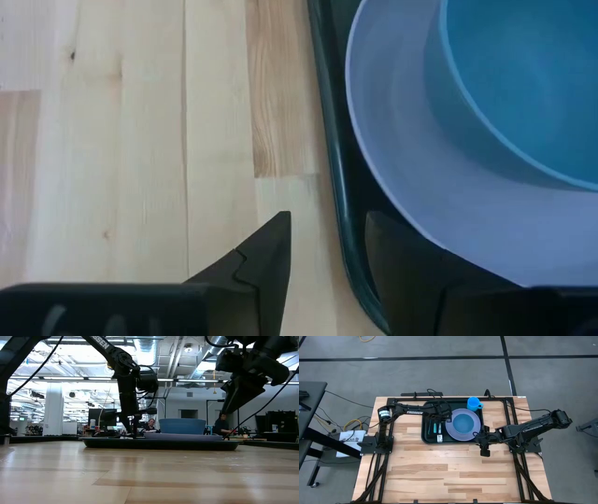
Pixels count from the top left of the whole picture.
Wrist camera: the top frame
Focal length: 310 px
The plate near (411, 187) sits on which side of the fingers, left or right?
right
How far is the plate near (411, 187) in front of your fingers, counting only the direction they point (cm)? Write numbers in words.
eight centimetres
